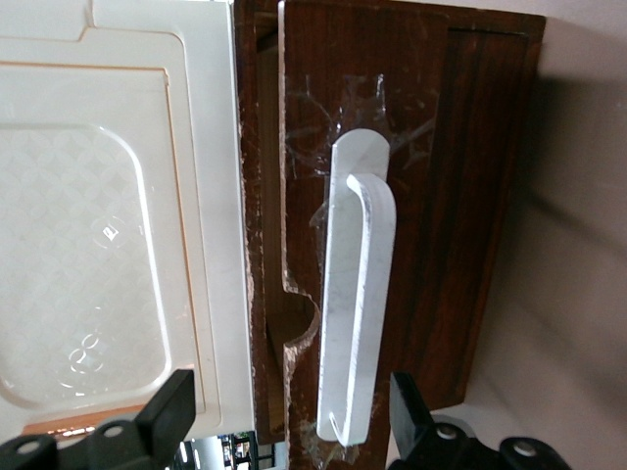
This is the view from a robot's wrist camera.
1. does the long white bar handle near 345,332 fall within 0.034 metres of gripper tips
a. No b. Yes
a.
